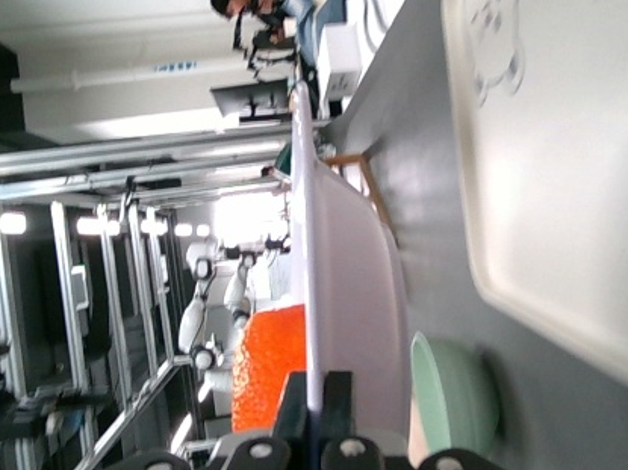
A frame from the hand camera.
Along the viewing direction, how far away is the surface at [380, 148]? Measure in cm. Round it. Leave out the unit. 94
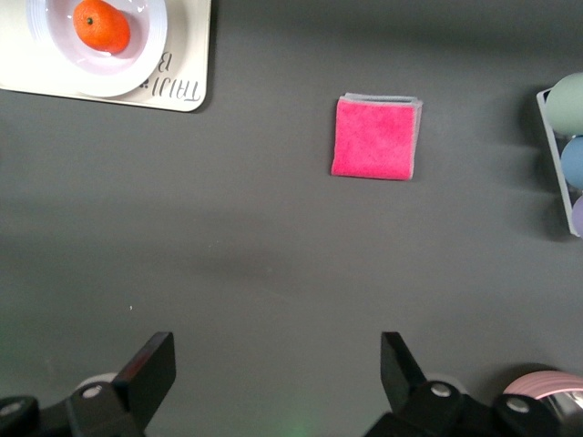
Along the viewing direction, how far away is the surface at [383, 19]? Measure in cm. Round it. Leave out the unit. 50
